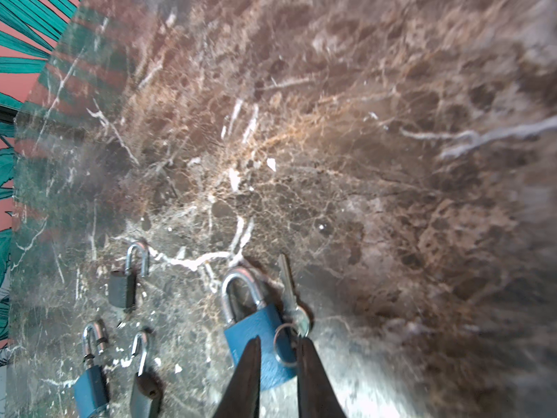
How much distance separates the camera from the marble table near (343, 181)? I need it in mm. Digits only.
117
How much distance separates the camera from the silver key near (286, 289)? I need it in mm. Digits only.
127
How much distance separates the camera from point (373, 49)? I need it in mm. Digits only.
114
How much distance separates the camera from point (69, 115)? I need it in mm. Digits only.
355
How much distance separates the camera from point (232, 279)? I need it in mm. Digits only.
142
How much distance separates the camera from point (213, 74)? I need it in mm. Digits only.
176
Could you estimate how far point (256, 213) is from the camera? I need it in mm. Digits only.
146
